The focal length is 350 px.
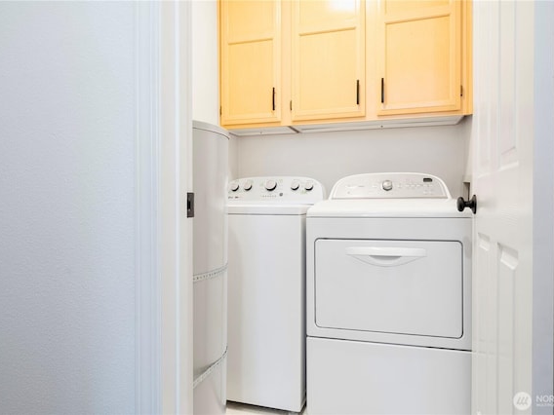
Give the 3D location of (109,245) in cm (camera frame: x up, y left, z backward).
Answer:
(-9, 38, -81)

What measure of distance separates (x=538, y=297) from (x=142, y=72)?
2.80 ft

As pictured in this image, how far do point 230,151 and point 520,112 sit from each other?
1996 mm

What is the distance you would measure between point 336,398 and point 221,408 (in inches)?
21.1

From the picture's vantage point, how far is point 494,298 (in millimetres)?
850

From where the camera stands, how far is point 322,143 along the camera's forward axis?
7.81 ft

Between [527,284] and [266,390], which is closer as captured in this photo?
[527,284]

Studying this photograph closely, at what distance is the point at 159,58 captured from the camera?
29.7 inches

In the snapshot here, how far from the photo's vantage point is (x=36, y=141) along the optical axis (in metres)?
0.89

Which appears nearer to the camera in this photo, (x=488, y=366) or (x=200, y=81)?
(x=488, y=366)

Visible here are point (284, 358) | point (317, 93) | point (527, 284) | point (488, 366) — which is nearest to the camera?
point (527, 284)

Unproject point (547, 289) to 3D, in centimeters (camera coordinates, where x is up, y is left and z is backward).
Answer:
(-13, -42, -52)

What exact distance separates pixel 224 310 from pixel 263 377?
567mm

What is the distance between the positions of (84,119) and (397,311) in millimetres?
1259

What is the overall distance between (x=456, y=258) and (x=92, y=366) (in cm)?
124

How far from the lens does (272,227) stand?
1593 mm

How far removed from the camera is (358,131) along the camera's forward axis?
2292 millimetres

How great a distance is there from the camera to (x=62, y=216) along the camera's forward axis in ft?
2.82

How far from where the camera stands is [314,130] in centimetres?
230

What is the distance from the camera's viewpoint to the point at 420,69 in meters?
1.86

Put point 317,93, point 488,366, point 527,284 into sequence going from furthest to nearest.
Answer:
point 317,93, point 488,366, point 527,284

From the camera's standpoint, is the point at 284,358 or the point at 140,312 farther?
the point at 284,358

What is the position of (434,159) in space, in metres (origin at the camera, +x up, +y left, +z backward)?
(0.30, -1.00, -2.15)
